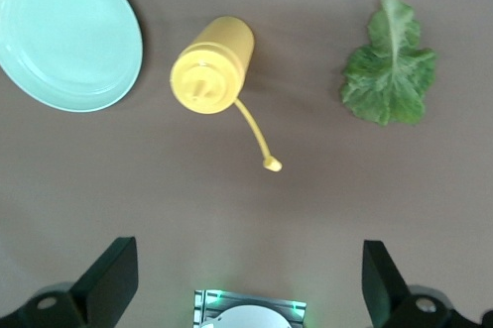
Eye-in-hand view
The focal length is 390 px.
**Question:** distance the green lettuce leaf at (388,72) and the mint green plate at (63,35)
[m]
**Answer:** 0.420

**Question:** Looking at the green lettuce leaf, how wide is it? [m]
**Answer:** 0.104

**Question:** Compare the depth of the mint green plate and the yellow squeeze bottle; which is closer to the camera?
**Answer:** yellow squeeze bottle

